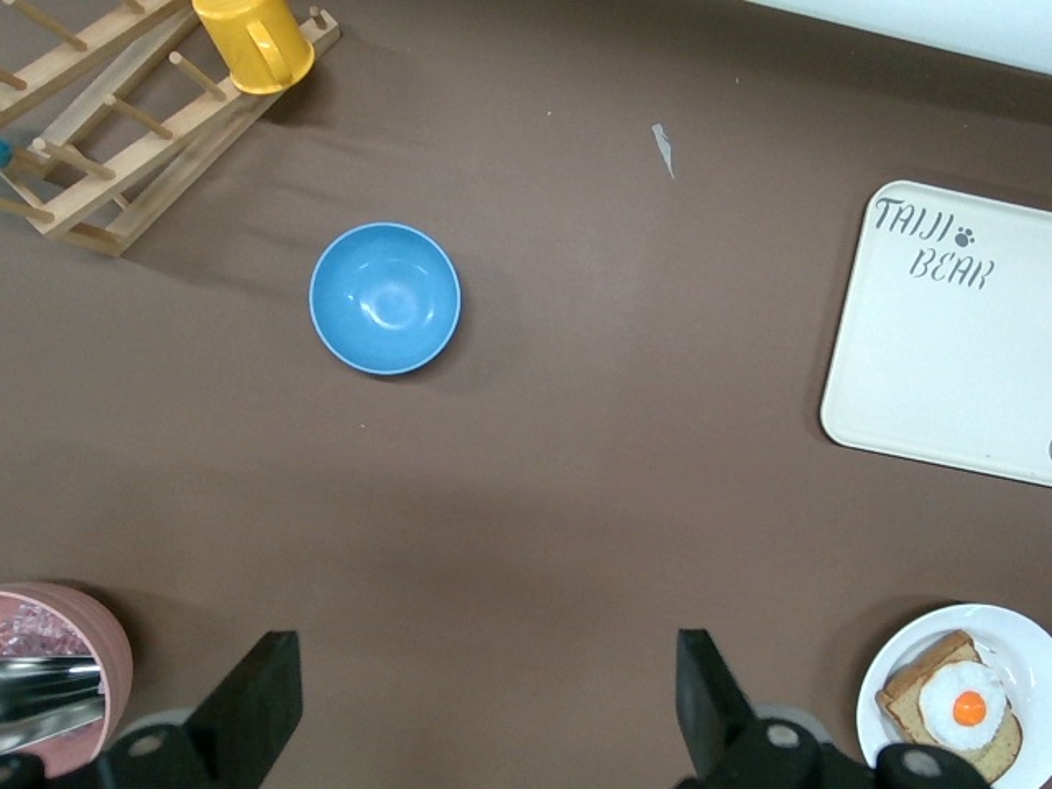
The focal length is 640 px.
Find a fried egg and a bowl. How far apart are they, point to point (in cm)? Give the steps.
Fried egg: at (962, 697), depth ≈ 62.0 cm
Bowl: at (385, 288), depth ≈ 59.9 cm
Gap in the image plane ≈ 68.7 cm
Depth gap = 62.0 - 59.9 = 2.1 cm
Straight-line distance = √(gap in the image plane² + depth gap²) = √(68.7² + 2.1²) = 68.7 cm
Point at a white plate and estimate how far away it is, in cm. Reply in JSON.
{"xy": [1013, 645], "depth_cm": 63.6}
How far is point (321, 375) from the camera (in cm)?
61.8
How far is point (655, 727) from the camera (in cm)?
65.2
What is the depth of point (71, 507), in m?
0.622
